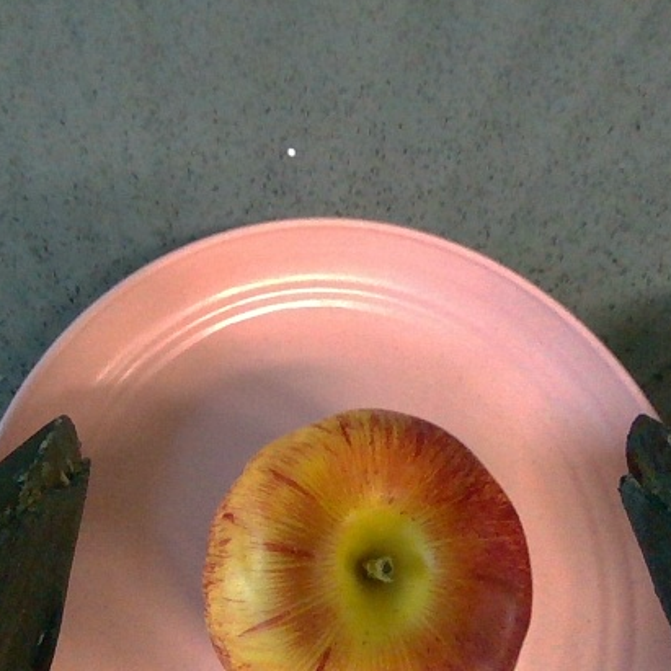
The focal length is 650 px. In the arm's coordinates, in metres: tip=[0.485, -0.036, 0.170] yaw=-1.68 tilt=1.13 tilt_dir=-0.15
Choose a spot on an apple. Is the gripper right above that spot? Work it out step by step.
Apple: at (369, 544)
Going straight down, the gripper lands at: (309, 498)
Offset right in the picture: about 0.012 m
Offset up in the picture: about -0.008 m
Picture right, in the arm's axes = (cos(yaw), sin(yaw)) = (cos(-1.68), sin(-1.68)) = (-0.109, -0.994)
Picture up, in the arm's axes = (-sin(yaw), cos(yaw)) = (0.994, -0.109)
Move = offset right * picture right + offset up * picture up = 0.012 * (-0.109, -0.994) + (-0.008) * (0.994, -0.109) = (-0.009, -0.011) m
Goal = tip + move = (0.485, -0.036) + (-0.009, -0.011) = (0.476, -0.047) m
Distance to move = sqrt((-0.009)^2 + (-0.011)^2) = 0.014 m
Lined up (within 0.02 m)? 0.014 < 0.02, so yes
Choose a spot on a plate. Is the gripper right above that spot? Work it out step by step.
Plate: at (271, 327)
Going straight down, the gripper lands at: (309, 498)
Offset right in the picture: about -0.005 m
Offset up in the picture: about 0.073 m
Picture right, in the arm's axes = (cos(yaw), sin(yaw)) = (cos(-1.68), sin(-1.68)) = (-0.109, -0.994)
Picture up, in the arm's axes = (-sin(yaw), cos(yaw)) = (0.994, -0.109)
Move = offset right * picture right + offset up * picture up = -0.005 * (-0.109, -0.994) + 0.073 * (0.994, -0.109) = (0.073, -0.003) m
Goal = tip + move = (0.485, -0.036) + (0.073, -0.003) = (0.558, -0.039) m
Distance to move = sqrt(0.073^2 + (-0.003)^2) = 0.073 m
Lined up (within 0.02 m)? 0.073 >= 0.02, so no
